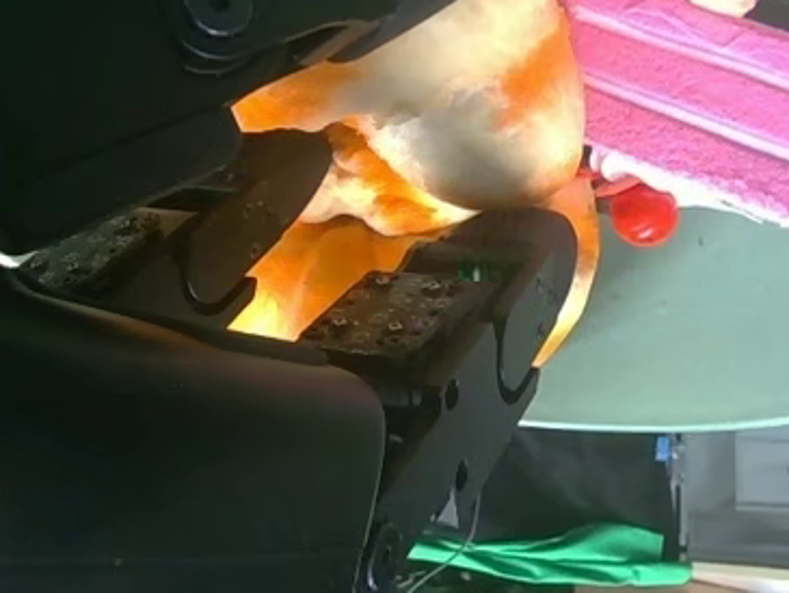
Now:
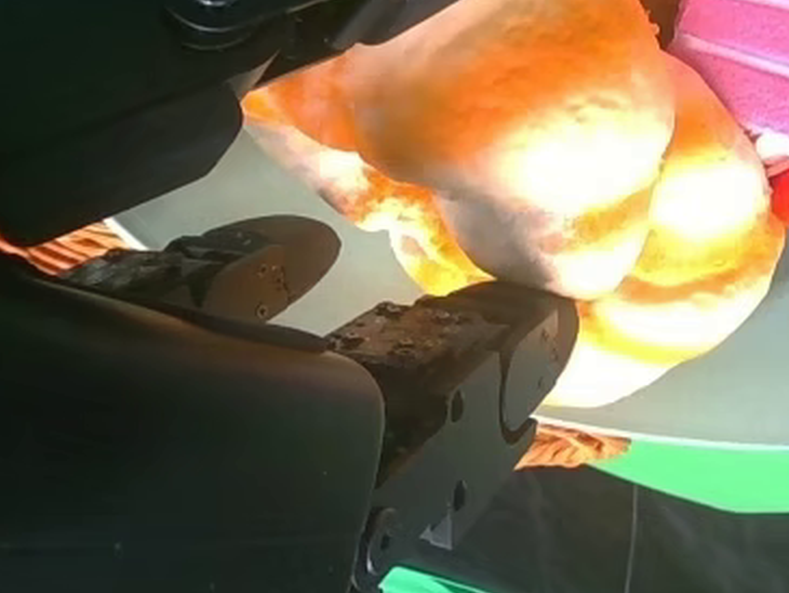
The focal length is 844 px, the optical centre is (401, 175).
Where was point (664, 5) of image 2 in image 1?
hidden
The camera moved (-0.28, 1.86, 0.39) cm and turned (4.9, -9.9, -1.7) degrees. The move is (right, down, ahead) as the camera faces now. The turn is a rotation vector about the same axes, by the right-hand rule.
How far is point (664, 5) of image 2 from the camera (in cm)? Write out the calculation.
Same point in image 1: hidden, so can't triangulate
Depth by eye ≈ 13.3 cm
